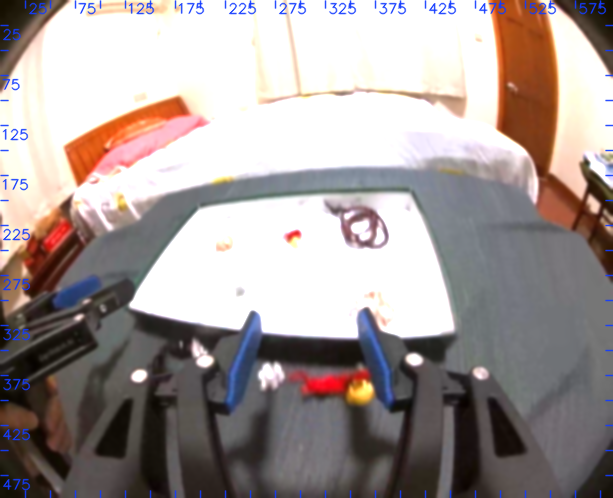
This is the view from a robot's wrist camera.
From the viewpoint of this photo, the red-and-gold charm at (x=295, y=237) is 28 cm away.
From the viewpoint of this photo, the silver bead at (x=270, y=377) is 16 cm away.
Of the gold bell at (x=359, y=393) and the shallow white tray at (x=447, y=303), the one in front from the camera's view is the gold bell.
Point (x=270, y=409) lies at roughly 15 cm from the camera.
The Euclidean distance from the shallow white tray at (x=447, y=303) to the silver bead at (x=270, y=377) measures 15 cm.
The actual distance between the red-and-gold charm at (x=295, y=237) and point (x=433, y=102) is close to 187 cm.
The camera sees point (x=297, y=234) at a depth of 29 cm.
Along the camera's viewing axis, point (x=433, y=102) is 135 cm out.
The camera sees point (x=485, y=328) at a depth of 16 cm.
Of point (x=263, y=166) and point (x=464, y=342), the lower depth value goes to point (x=464, y=342).
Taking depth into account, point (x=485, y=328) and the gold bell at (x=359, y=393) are 13 cm apart.
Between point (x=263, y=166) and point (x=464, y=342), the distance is 54 cm.
